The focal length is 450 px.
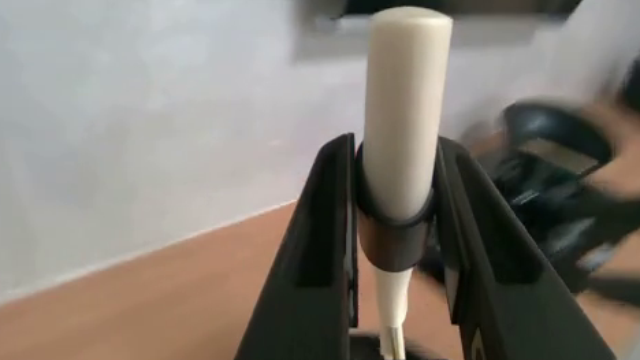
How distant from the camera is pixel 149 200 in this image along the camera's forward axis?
29.47 inches

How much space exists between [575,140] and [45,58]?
1.10 meters

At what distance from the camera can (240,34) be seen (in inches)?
27.78

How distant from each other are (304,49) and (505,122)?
0.55 m

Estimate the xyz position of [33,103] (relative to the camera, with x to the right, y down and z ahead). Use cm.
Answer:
(-34.8, -9.4, 57.3)

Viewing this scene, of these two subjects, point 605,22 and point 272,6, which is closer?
point 272,6

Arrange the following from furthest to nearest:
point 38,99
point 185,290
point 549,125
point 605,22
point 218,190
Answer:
1. point 605,22
2. point 549,125
3. point 218,190
4. point 185,290
5. point 38,99

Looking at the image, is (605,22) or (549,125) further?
(605,22)

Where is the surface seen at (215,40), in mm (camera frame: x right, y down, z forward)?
(-156, -211, 686)

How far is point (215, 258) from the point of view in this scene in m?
0.76

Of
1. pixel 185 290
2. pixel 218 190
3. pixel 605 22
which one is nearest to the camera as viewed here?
pixel 185 290

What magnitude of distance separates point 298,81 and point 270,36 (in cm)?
11.3

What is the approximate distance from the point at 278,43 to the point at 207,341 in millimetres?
478

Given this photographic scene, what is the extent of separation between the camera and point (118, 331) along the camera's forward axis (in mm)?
613

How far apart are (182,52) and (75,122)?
170mm

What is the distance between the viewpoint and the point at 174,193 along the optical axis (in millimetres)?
770

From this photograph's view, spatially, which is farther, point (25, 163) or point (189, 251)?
point (189, 251)

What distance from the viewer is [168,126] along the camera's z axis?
705 mm

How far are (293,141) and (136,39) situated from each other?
0.36 m

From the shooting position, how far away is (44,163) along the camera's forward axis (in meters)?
0.61

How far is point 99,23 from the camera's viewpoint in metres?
0.57

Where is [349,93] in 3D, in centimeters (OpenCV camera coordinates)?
(6.2, -17.7, 91.5)

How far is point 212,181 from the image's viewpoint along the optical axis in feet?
2.67
